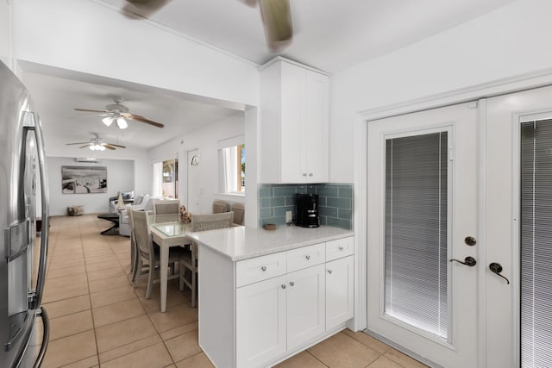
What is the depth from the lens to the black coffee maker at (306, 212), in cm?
247.5
